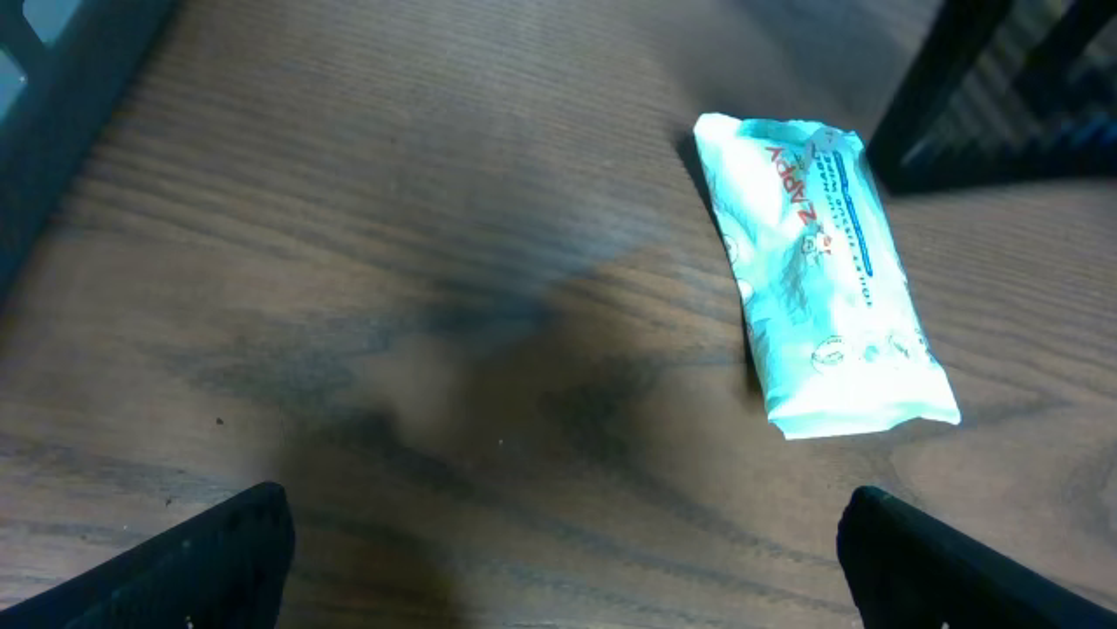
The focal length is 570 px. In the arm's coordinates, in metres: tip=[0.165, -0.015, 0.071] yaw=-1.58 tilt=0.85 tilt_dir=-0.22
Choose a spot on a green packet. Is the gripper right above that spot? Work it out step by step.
Green packet: pixel (847, 366)
Spot straight below the gripper: (494, 523)
Error right in the image ≈ 0.108 m
Error up in the image ≈ 0.048 m
Image right, in the arm's axes = (cos(yaw), sin(yaw)) = (cos(-1.58), sin(-1.58)) = (-0.009, -1.000)
Image up, in the arm's axes = (-sin(yaw), cos(yaw)) = (1.000, -0.009)
Move = error right * image right + error up * image up = 0.108 * (-0.009, -1.000) + 0.048 * (1.000, -0.009) = (0.047, -0.108) m
Target = tip + move = (0.165, -0.015) + (0.047, -0.108) = (0.212, -0.123) m
Distance to move = sqrt(0.047^2 + (-0.108)^2) = 0.118 m
Lined up (within 0.02 m)? 0.118 >= 0.02, so no
